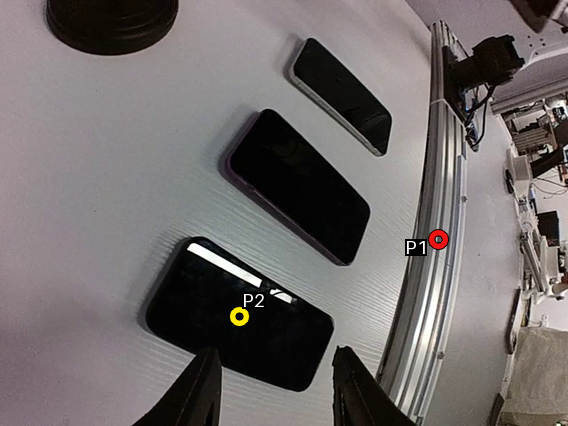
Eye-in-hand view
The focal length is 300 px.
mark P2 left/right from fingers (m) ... left 0.026
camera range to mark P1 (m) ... 0.359
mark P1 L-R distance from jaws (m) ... right 0.215
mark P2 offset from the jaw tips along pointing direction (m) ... 0.088
